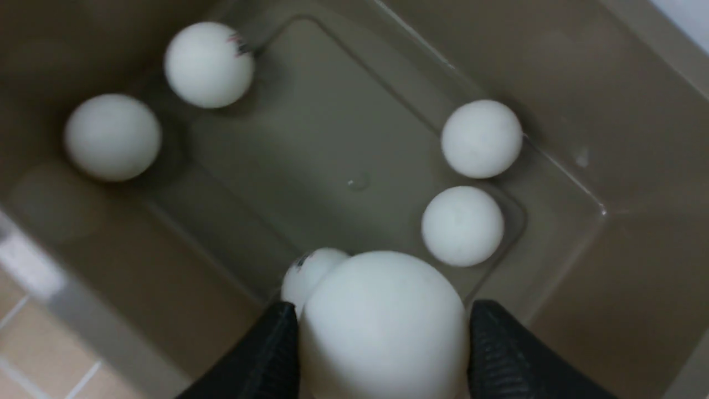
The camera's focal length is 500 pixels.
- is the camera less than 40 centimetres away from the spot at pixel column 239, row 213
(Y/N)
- Y
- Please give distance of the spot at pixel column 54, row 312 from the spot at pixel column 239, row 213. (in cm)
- approx. 10.6 centimetres
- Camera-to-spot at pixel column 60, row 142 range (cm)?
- approx. 22.5 centimetres
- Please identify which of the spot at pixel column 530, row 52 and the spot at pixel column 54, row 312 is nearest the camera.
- the spot at pixel column 54, row 312
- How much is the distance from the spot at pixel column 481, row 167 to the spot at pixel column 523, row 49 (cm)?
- approx. 5.8 centimetres
